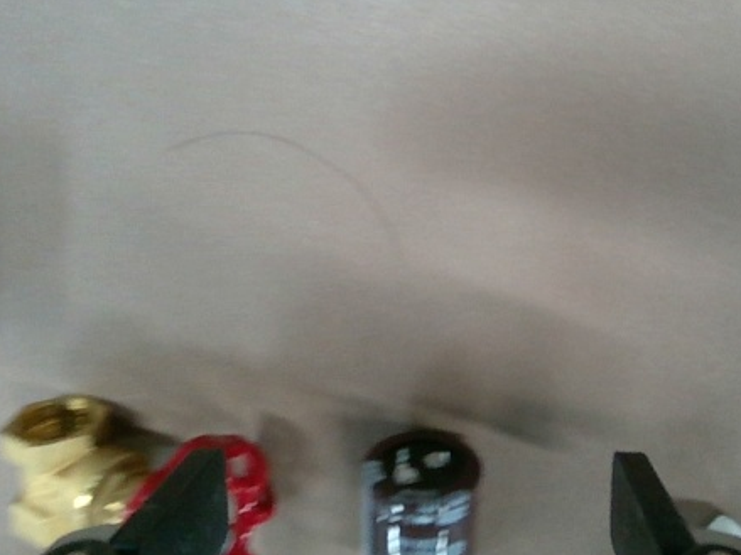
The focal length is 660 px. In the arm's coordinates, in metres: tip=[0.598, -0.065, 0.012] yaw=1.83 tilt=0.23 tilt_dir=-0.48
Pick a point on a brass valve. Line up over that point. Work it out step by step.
Brass valve: pixel (68, 476)
Spot straight below the gripper: (418, 487)
Error right in the image ≈ -0.095 m
Error up in the image ≈ -0.002 m
Image right, in the arm's axes = (cos(yaw), sin(yaw)) = (cos(1.83), sin(1.83)) = (-0.256, 0.967)
Image up, in the arm's axes = (-sin(yaw), cos(yaw)) = (-0.967, -0.256)
Move = error right × image right + error up × image up = -0.095 × (-0.256, 0.967) + (-0.002) × (-0.967, -0.256) = (0.026, -0.091) m
Target = tip + move = (0.598, -0.065) + (0.026, -0.091) = (0.624, -0.156) m
Distance to move = √(0.026² + (-0.091)²) = 0.095 m
Lined up already (within 0.02 m)? 0.095 ≥ 0.02, so no
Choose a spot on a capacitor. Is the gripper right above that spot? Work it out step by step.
Capacitor: pixel (417, 542)
Spot straight below the gripper: (418, 487)
Error right in the image ≈ 0.002 m
Error up in the image ≈ -0.007 m
Image right, in the arm's axes = (cos(yaw), sin(yaw)) = (cos(1.83), sin(1.83)) = (-0.256, 0.967)
Image up, in the arm's axes = (-sin(yaw), cos(yaw)) = (-0.967, -0.256)
Move = error right × image right + error up × image up = 0.002 × (-0.256, 0.967) + (-0.007) × (-0.967, -0.256) = (0.006, 0.004) m
Target = tip + move = (0.598, -0.065) + (0.006, 0.004) = (0.604, -0.061) m
Distance to move = √(0.006² + 0.004²) = 0.007 m
Lined up (within 0.02 m)? 0.007 < 0.02, so yes
